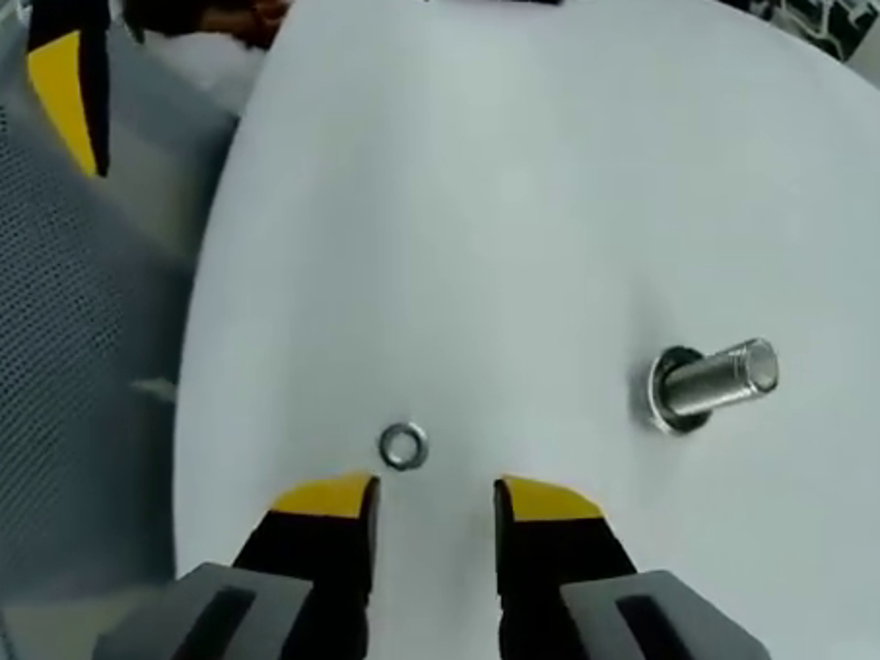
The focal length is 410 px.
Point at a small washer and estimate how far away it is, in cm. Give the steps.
Position in the image: (405, 447)
Opposite edges: (377, 446), (428, 446)
Size in pixels = 428 - 377 = 51 px
Real size ≈ 2.0 cm
Depth = focal length · real size / size in pixels = 410 · 2.0 / 51 = 16.1 cm
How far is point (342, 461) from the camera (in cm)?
15.3
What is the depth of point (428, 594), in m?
0.13
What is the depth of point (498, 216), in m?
0.19
